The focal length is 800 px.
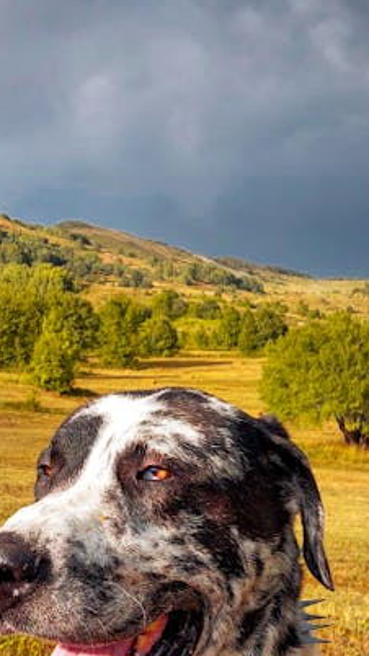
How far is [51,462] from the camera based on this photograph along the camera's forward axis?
3.28 meters

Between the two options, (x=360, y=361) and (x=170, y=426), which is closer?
(x=170, y=426)

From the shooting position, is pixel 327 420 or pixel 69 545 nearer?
pixel 69 545

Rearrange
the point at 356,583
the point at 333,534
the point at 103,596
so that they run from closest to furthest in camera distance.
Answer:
the point at 103,596 → the point at 356,583 → the point at 333,534

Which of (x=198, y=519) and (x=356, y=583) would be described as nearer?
(x=198, y=519)

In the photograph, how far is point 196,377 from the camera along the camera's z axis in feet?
245

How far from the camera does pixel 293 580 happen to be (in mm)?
3012

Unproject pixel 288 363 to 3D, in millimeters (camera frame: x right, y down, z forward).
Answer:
(7950, 2867, 62033)

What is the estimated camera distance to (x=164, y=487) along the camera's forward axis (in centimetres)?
287

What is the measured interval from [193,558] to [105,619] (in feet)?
1.38

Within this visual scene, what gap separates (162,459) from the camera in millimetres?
2897

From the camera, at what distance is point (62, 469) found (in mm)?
3137

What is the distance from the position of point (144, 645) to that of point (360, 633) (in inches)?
313

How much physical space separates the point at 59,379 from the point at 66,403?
4.30 meters

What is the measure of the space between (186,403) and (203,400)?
89mm

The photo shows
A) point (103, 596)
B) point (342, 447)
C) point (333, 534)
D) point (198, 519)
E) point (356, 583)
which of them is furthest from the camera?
point (342, 447)

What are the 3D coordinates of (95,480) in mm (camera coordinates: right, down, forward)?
(-325, 564, 2889)

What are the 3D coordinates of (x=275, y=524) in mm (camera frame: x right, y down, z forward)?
(352, 773, 3096)

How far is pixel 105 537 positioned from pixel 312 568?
3.35 feet

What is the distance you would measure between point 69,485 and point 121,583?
563mm

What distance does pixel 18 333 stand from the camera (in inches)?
3108

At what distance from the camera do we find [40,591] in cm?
234

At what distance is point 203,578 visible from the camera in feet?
8.73
